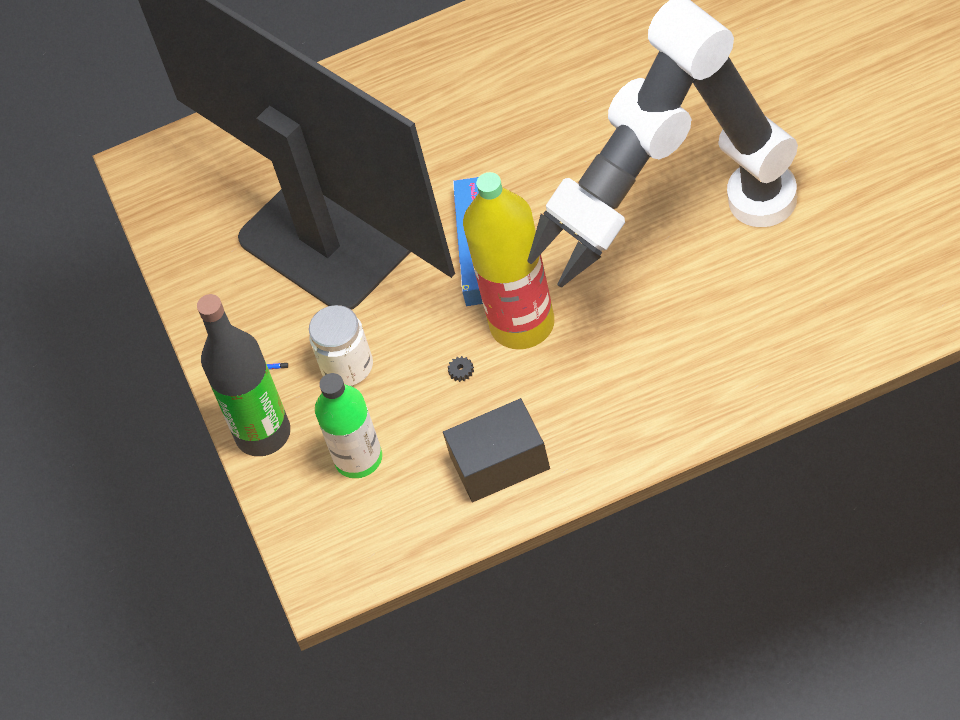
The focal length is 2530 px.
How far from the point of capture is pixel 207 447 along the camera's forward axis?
421.8 centimetres

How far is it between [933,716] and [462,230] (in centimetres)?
105.7

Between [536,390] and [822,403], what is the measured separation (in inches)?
14.61

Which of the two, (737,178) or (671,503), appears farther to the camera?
(671,503)

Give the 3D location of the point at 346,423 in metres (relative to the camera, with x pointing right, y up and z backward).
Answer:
(-0.167, -0.079, -3.160)

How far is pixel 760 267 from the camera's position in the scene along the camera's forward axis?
335.3 centimetres

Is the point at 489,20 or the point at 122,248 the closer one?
the point at 489,20

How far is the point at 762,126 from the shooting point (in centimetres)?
323.4

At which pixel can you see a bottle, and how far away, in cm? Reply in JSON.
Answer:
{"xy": [507, 265], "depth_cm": 317.8}

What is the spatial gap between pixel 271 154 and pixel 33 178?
54.63 inches

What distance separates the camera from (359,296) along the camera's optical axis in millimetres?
3411

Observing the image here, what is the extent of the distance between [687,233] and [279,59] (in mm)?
626

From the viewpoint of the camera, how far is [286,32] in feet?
15.393

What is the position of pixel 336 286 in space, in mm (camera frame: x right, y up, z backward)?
(-194, 100, -3425)

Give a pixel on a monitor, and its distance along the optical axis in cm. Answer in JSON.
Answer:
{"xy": [314, 148], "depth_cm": 326.6}

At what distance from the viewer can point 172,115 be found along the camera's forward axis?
462.3 cm

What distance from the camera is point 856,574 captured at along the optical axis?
12.847 feet

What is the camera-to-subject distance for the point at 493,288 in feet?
10.585
